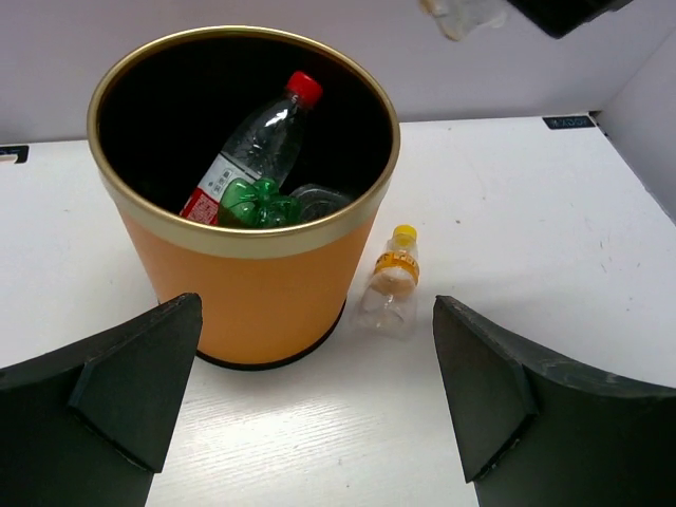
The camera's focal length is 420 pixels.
The off-center distance of the black strip seen at column 313, row 348 from the gripper centerline is 1.5 centimeters left.
Compared with the jaws, the yellow-capped bottle seen at column 388, row 305 is off to the right.
